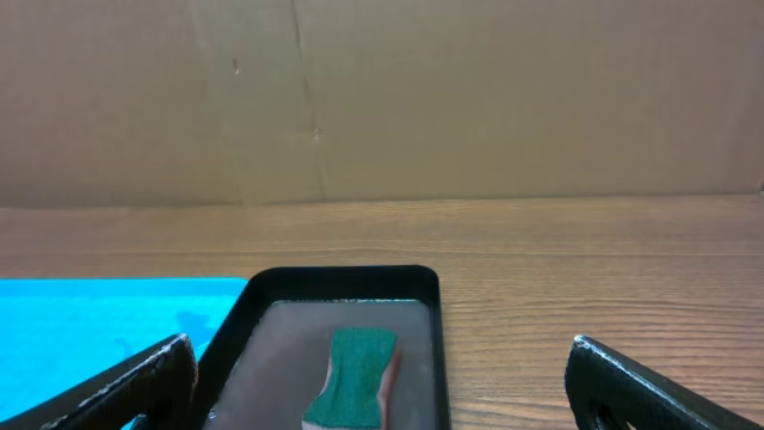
lateral gap from the fingertips to the green sponge: Left: 2.1 centimetres.
forward distance from fingertips along the approach axis to the green sponge: 11.2 centimetres.
